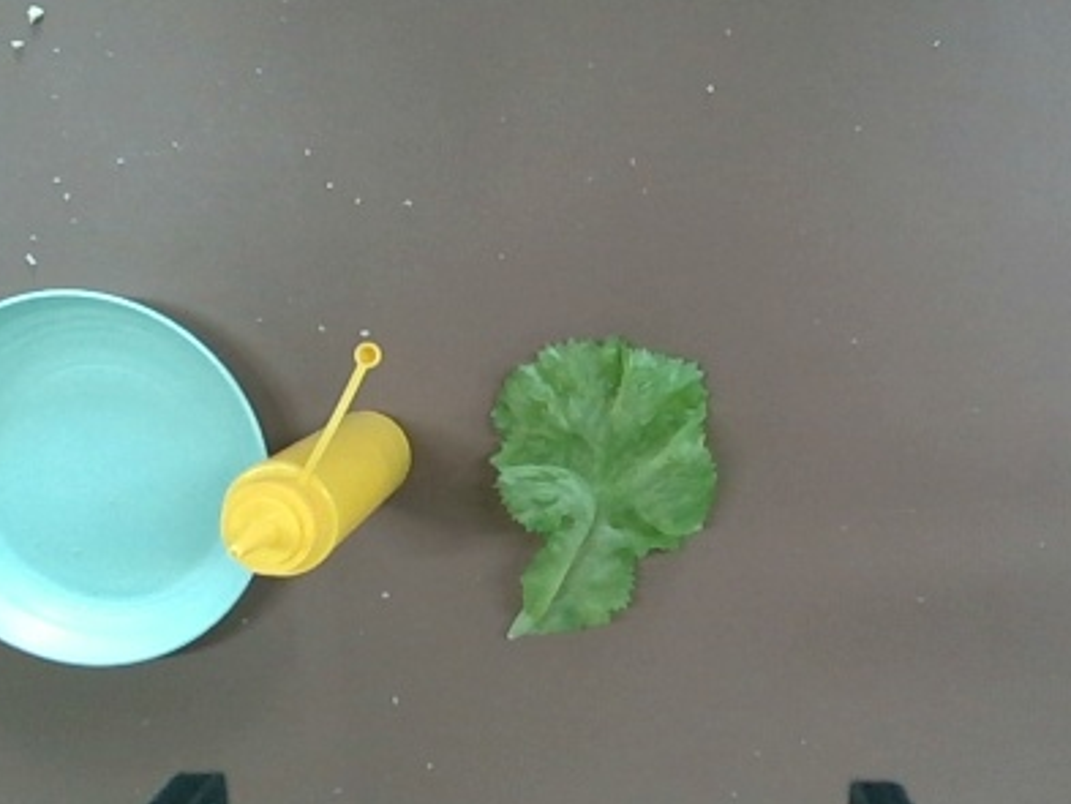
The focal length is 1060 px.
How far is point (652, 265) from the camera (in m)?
0.541
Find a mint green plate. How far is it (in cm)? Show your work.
Location: (74, 437)
Edges: (52, 658), (98, 296)
Size in the image = √((98 − 52)² + (658 − 296)²) = 365 px
True size ≈ 19.5 cm
Depth = focal length × true size ÷ size in the image = 1060 × 19.5 ÷ 365 = 56.6 cm
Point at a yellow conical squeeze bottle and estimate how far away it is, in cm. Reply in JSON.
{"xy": [298, 500], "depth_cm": 41.1}
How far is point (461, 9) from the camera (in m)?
0.523
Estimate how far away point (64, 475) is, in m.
0.562
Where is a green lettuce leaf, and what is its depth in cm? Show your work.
Location: (606, 472)
Edges: (591, 342), (617, 611)
Size in the image = √((617 − 591)² + (611 − 342)²) = 270 px
True size ≈ 14.3 cm
Depth = focal length × true size ÷ size in the image = 1060 × 14.3 ÷ 270 = 56.1 cm
